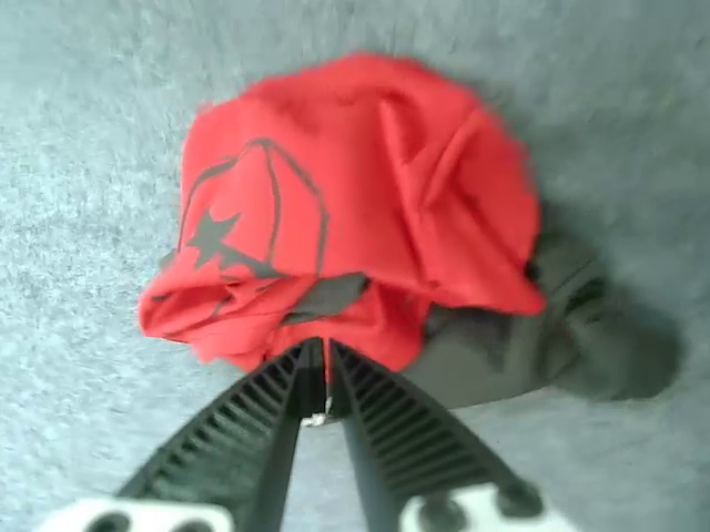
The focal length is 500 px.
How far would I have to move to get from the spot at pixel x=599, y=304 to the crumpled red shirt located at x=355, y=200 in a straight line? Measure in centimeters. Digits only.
12.2
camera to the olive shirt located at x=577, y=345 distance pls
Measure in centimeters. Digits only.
23.6
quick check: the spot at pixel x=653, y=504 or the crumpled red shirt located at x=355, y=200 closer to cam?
crumpled red shirt located at x=355, y=200
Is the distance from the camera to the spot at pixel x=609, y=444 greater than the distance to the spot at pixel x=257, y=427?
yes
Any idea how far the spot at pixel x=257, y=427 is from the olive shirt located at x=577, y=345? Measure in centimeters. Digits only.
18.6
